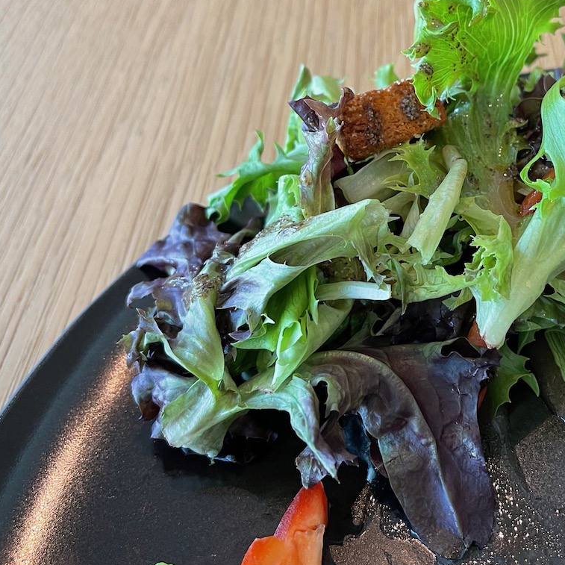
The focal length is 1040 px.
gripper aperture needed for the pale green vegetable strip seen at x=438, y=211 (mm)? 5 mm
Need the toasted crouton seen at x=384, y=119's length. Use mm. 25 mm
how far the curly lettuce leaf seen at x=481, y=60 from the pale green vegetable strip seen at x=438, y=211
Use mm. 42 mm
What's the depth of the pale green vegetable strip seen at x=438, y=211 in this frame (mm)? 230 mm
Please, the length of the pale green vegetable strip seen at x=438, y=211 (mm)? 23 mm
